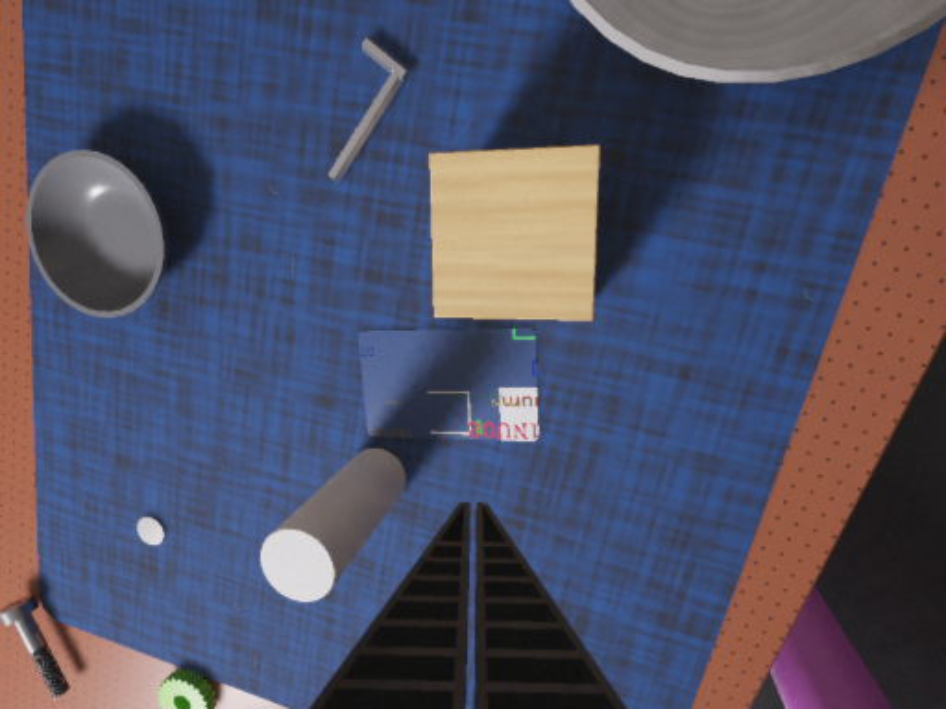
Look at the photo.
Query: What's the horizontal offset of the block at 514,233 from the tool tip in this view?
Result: 13 millimetres to the right
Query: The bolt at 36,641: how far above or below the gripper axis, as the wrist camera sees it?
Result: 179 millimetres down
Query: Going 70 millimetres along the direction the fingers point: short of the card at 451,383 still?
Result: Yes
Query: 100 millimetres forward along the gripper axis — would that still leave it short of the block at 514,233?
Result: No
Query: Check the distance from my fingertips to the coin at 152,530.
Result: Approx. 258 millimetres
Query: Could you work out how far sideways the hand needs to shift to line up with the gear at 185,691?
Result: 177 millimetres to the left
